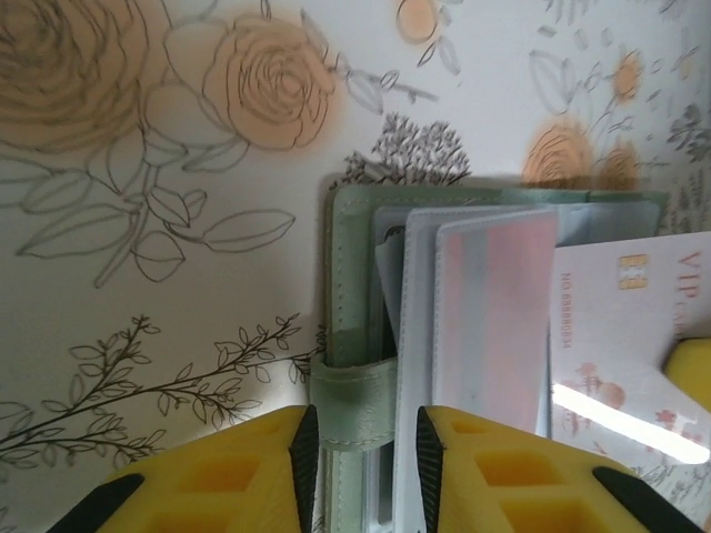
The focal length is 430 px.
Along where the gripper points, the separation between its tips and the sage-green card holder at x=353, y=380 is 0.010 m.
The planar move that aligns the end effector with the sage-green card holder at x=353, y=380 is 0.003 m left and 0.004 m up.
